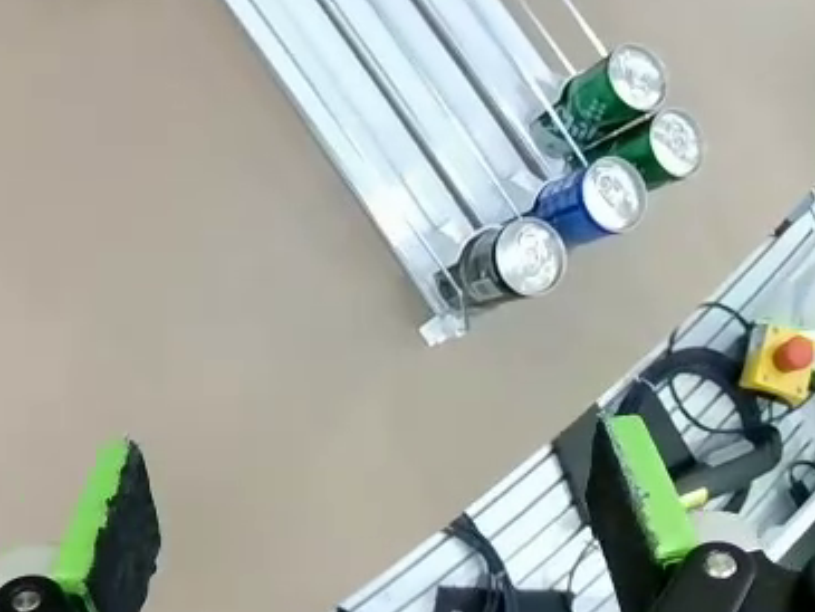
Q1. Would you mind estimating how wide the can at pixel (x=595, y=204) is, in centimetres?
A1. About 5 centimetres.

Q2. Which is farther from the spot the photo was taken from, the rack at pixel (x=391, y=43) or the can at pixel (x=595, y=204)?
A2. The rack is further away.

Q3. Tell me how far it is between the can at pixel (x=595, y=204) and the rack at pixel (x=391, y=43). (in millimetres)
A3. My estimate is 231 millimetres.

